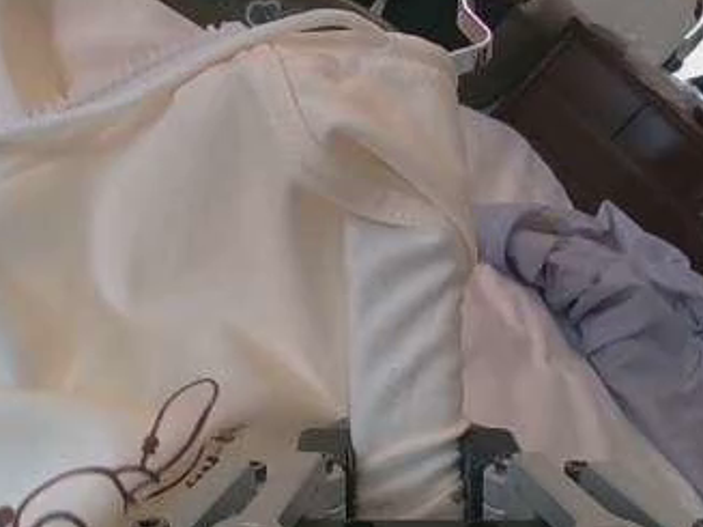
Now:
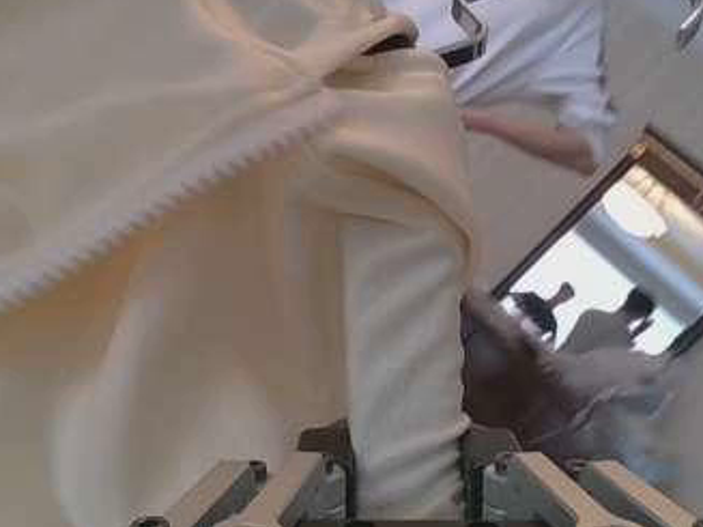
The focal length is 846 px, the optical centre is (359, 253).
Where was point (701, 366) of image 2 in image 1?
out of view
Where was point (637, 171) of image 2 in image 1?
out of view
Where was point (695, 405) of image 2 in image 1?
out of view
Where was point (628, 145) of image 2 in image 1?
out of view
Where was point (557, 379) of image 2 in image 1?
out of view
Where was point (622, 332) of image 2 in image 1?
out of view
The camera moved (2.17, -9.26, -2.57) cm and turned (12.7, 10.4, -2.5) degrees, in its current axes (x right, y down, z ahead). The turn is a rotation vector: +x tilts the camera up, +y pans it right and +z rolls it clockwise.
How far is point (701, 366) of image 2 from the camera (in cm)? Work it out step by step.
Match in image 1: out of view, so can't triangulate
Depth: about 317.0 cm
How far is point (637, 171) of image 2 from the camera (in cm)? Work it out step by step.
Match in image 1: out of view, so can't triangulate
Depth: about 338.1 cm
